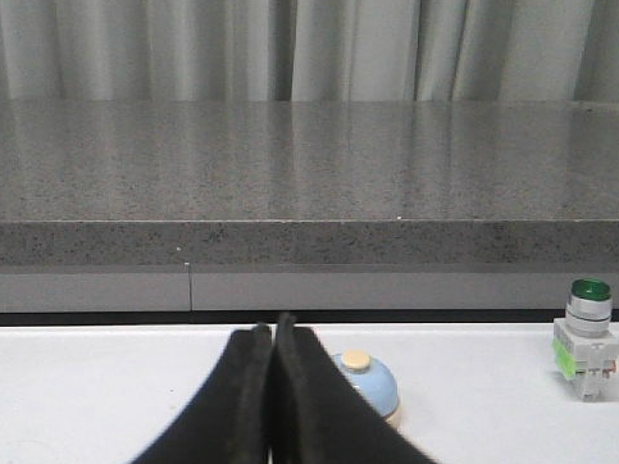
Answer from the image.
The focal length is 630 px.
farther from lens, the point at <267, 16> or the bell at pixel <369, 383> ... The point at <267, 16>.
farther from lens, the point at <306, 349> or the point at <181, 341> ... The point at <181, 341>.
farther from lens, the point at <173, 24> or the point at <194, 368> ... The point at <173, 24>.
